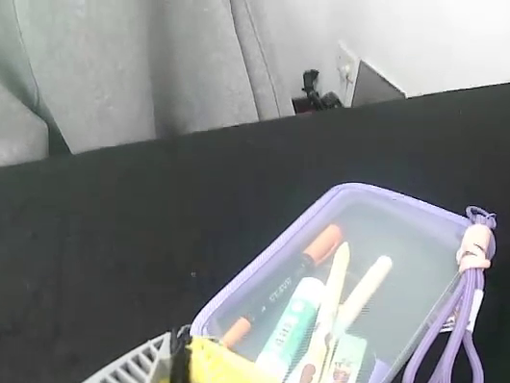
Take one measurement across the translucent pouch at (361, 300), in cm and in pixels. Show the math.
Real size ≈ 12.3 cm
Endpoints: (286, 230), (414, 350)
Apparent size = √((414 - 286)² + (350 - 230)²) = 175 px
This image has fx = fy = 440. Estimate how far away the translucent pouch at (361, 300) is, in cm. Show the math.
Distance = focal length × real size / apparent size = 440 × 12.3 / 175 = 30.9 cm
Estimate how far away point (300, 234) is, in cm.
35.0
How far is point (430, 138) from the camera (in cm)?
41.7
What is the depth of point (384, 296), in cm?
30.6
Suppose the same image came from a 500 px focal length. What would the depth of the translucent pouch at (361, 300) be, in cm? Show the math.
Distance = focal length × real size / apparent size = 500 × 12.3 / 175 = 35.1 cm
